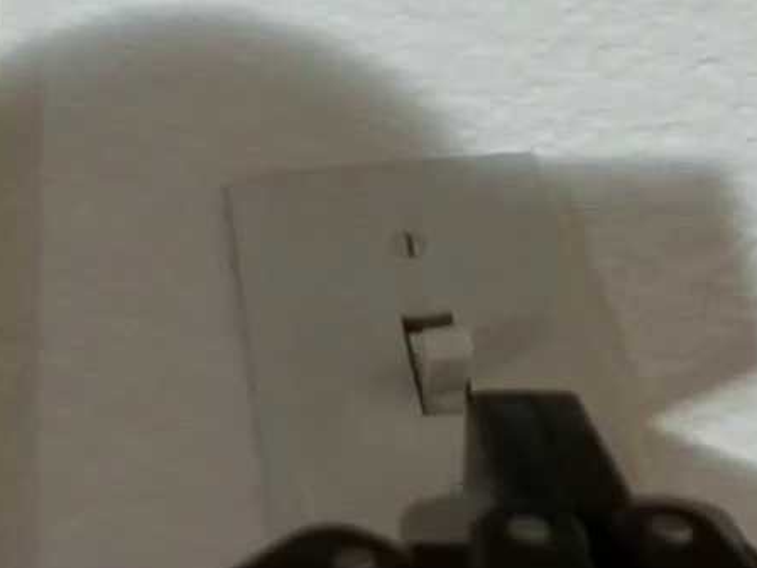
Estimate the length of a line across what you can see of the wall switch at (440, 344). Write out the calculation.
True size: about 7.3 cm
Opposite edges: (251, 367), (613, 324)
Size in pixels = sqrt((613 - 251)^2 + (367 - 324)^2) = 365 px
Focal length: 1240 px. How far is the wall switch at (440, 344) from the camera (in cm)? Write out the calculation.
Depth = focal length * true size / size in pixels = 1240 * 7.3 / 365 = 24.8 cm
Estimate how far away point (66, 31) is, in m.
0.303
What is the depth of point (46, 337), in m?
0.240
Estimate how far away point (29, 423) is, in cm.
22.7
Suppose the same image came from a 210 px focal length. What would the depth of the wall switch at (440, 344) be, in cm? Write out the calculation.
Depth = focal length * true size / size in pixels = 210 * 7.3 / 365 = 4.2 cm
